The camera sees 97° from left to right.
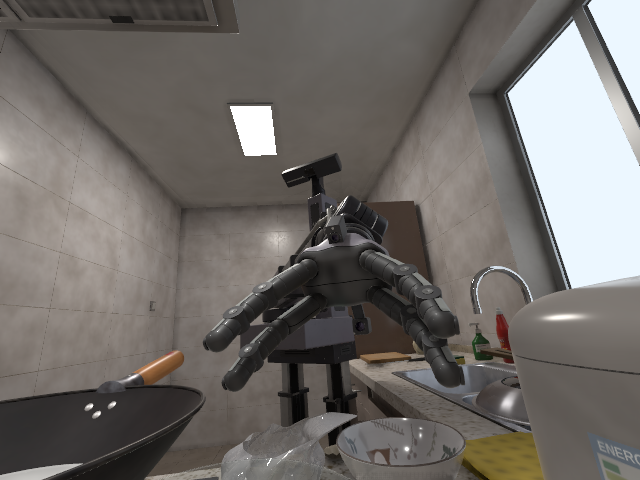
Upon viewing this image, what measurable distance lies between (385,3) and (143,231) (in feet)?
7.821

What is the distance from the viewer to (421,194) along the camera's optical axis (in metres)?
2.082

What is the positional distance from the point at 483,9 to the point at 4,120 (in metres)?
2.267

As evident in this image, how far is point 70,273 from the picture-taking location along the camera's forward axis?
5.362 ft

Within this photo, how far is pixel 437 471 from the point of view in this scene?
302mm

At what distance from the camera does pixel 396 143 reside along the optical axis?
245.5 centimetres

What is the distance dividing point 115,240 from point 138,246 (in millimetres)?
311

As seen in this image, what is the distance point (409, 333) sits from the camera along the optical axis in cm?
21.4

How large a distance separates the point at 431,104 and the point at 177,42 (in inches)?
59.83

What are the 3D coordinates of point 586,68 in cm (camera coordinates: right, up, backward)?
(100.1, 64.4, -107.6)

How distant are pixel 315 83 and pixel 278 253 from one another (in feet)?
6.356

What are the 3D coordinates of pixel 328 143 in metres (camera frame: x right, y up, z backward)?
(0.071, 0.802, -2.380)

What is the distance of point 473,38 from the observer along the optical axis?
143.1 cm

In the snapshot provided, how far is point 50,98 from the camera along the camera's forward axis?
5.115 feet

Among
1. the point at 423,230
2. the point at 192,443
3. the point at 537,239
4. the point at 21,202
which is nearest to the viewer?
the point at 537,239

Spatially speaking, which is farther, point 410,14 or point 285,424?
point 410,14

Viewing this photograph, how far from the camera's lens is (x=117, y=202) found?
2.116 meters

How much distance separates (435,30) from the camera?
151.2 cm

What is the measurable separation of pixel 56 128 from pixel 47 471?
1952mm

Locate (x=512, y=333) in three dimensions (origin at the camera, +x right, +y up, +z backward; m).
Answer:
(0.179, -0.087, -0.266)

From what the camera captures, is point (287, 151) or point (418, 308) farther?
point (287, 151)

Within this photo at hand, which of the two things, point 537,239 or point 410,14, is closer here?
point 537,239

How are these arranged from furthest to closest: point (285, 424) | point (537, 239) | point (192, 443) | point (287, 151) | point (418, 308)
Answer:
point (192, 443) → point (287, 151) → point (537, 239) → point (285, 424) → point (418, 308)
